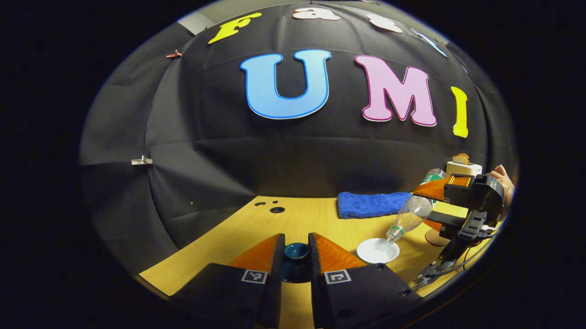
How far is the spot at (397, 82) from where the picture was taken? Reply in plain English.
12.9 in from the camera.
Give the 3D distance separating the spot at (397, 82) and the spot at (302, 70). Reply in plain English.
Looks like 13.5 in.
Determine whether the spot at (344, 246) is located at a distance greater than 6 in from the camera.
Yes.
